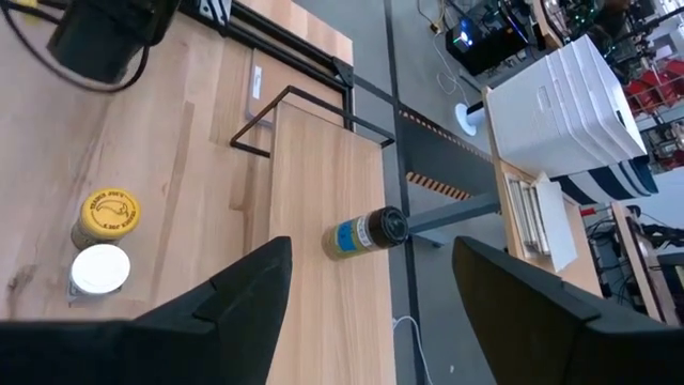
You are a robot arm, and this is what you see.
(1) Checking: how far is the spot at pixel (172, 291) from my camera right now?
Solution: Approx. 447 millimeters
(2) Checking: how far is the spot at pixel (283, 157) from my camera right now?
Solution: Approx. 440 millimeters
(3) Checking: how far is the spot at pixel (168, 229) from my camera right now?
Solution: Approx. 465 millimeters
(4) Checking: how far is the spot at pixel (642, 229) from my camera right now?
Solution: Approx. 2681 millimeters
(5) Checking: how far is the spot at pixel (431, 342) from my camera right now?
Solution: Approx. 1807 millimeters
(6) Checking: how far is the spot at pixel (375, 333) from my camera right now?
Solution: Approx. 452 millimeters
